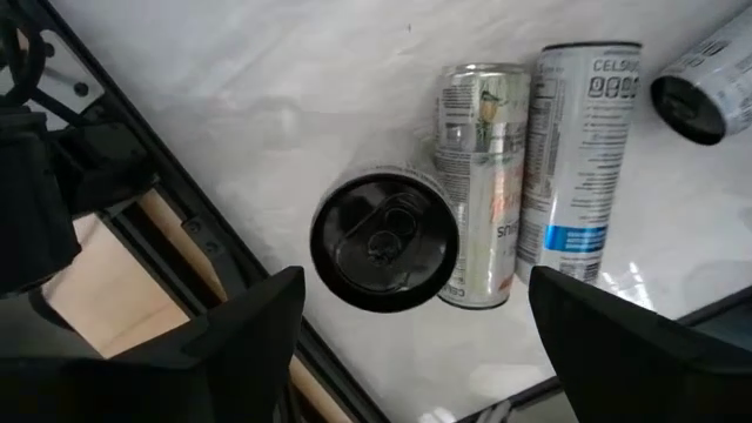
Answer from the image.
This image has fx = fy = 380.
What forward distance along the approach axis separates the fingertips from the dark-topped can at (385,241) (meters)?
0.028 meters
